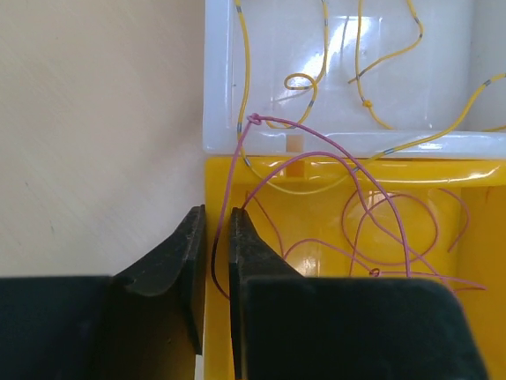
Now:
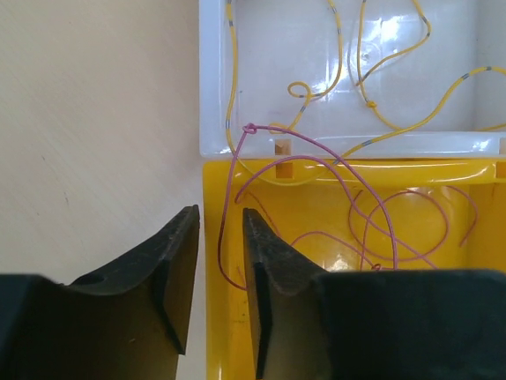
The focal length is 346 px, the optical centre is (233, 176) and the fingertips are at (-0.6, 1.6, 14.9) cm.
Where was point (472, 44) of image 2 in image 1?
[467, 48]
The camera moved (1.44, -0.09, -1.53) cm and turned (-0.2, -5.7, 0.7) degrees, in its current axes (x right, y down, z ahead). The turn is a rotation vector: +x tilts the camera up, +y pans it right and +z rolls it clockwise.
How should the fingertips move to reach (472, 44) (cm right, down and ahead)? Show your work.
In image 1: (467, 48)
Lens distortion: small
Without the rotation = (467, 48) rotated by (0.2, 5.7, -0.7) degrees = (520, 33)
Shift in x = 520 - 472 = 48 px
Pixels from centre = 520 - 233 = 287 px
Depth = (focal length × move right - pixels from centre × move ahead) / shift = (346 × 1.44 - 287 × (-1.53)) / 48 = (498.24 - (-439.11)) / 48 = 937.35 / 48 = 19.5 cm
Right of the camera ≈ 13.7 cm
Down from the camera ≈ -7.5 cm
Offset = (right, down, depth) - fingertips = (13.7, -7.5, 19.5) - (-0.6, 1.6, 14.9) = (14.3, -9.1, 4.6) cm
Between the fingers? no
